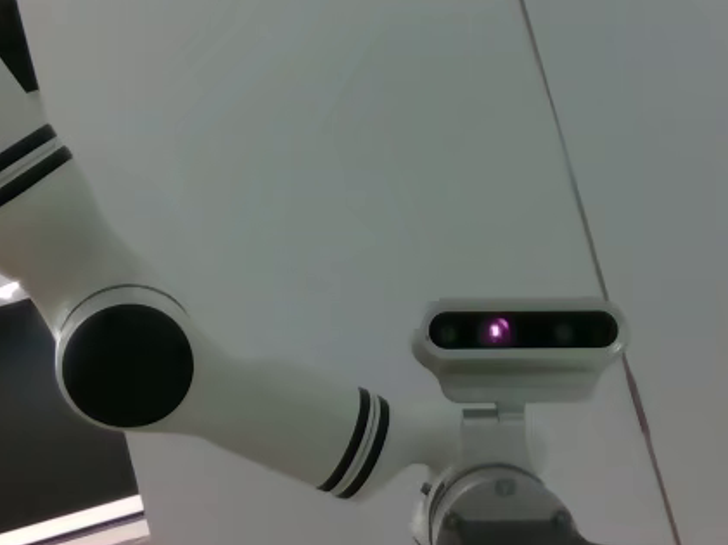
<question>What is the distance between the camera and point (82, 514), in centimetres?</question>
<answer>324.7 centimetres</answer>
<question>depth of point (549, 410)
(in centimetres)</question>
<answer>79.9 centimetres</answer>
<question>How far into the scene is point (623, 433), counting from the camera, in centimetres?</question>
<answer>79.9 centimetres</answer>
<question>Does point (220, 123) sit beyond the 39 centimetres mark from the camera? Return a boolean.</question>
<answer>true</answer>
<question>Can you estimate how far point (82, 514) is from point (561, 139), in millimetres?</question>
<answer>2773 millimetres</answer>
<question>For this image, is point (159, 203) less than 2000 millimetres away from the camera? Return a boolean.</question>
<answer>true</answer>
